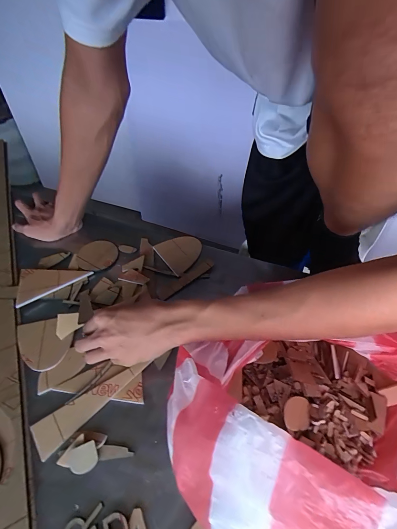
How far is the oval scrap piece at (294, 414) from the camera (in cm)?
27.9
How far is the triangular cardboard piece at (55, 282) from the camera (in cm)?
44.0
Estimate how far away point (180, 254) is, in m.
0.47
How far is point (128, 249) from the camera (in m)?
0.48
